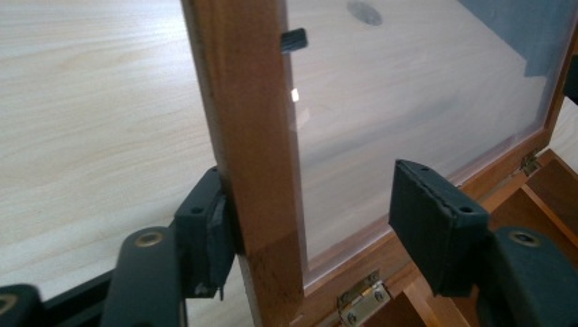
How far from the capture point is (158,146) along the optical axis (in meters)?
0.18

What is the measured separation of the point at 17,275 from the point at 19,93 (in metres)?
0.11

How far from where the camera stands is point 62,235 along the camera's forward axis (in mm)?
143

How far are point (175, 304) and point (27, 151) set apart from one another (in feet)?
0.55

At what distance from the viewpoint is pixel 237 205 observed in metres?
0.07

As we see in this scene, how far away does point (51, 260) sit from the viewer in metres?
0.14

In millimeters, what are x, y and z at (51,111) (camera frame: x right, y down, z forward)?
(-142, -31, 175)

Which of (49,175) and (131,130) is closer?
(49,175)

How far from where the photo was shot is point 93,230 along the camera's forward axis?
0.15 meters

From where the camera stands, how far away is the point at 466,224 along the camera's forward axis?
65 millimetres

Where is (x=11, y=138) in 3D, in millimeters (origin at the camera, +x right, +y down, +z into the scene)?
(-151, -14, 160)

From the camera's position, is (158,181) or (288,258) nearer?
(288,258)

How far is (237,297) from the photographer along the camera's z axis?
6.02 inches

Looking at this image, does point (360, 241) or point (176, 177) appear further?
point (176, 177)

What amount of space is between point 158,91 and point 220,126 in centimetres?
16.7

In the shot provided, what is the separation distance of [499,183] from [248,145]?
19.2 cm

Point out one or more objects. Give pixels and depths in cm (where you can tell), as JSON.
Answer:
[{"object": "wooden post", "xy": [248, 156], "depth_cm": 6.8}, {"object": "brass hinge", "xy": [361, 301], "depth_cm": 10.6}, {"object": "glass pane", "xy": [424, 102]}]

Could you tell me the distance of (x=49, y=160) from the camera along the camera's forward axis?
0.16 meters
